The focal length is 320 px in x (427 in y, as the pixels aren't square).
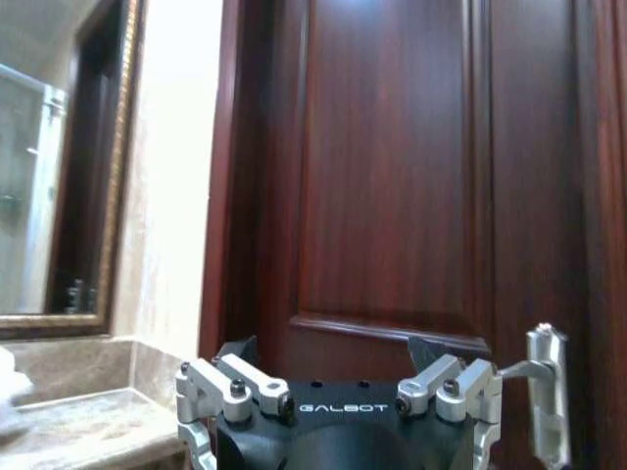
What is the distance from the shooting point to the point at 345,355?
63.3cm

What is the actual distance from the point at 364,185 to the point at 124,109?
756 millimetres

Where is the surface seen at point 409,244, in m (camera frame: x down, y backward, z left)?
(0.006, -0.577, -0.164)

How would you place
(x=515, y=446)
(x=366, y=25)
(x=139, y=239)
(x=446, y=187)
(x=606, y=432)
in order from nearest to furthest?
(x=606, y=432) < (x=515, y=446) < (x=446, y=187) < (x=366, y=25) < (x=139, y=239)

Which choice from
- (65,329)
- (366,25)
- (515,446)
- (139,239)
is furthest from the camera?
(139,239)

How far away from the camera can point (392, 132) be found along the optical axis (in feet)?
2.04

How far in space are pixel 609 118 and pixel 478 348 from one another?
0.27 meters

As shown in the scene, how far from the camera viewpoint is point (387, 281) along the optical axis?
23.48 inches

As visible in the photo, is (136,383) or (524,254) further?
(136,383)

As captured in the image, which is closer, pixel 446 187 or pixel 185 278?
pixel 446 187

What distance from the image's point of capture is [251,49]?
2.640ft

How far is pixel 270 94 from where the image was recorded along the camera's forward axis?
2.778ft

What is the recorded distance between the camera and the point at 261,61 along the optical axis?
0.82 m

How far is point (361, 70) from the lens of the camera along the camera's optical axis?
68.6 cm

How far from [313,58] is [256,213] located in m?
0.32

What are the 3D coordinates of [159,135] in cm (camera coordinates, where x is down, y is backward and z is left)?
(-24.5, -100.0, 49.8)

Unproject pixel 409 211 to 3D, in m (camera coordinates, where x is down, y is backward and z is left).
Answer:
(-0.038, -0.584, -0.166)

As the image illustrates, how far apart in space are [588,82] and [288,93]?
1.972ft

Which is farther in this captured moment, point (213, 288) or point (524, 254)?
point (213, 288)

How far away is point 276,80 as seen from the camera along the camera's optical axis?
84.5 centimetres

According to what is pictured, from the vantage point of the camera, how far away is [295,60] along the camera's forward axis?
0.81 meters

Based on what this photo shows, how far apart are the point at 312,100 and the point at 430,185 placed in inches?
13.53

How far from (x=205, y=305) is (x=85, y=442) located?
29.7 centimetres
